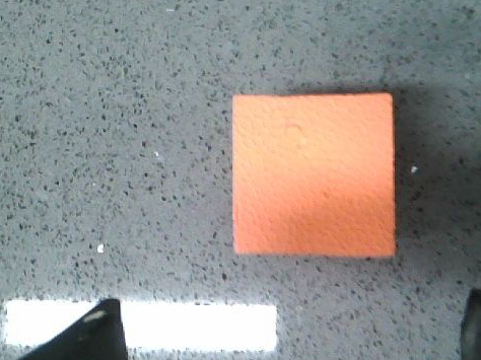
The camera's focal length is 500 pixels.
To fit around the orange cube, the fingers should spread 2.4 in.
